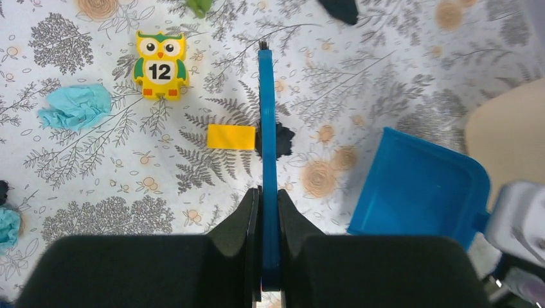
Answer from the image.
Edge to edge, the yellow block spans 26 mm.
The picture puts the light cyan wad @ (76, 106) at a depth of 274 mm.
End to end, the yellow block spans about 51 mm.
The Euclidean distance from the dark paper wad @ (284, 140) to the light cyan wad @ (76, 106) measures 216 mm.
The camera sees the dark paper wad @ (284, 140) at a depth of 310 mm.
